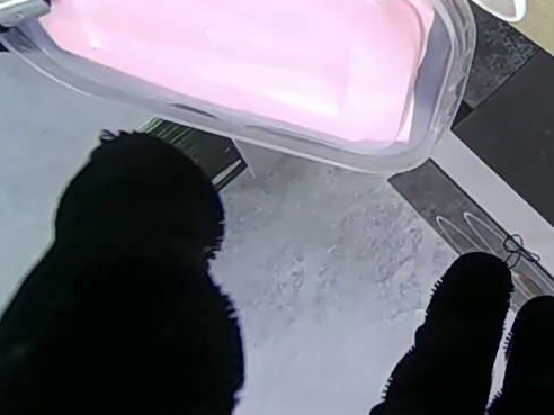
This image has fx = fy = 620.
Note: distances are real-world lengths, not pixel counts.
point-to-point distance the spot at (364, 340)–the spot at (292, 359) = 5.3 cm
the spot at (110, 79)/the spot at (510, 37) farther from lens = The spot at (510, 37)
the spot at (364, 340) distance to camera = 44.2 cm
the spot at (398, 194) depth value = 46.1 cm
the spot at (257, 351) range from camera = 47.2 cm
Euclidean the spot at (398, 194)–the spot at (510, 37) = 15.8 cm
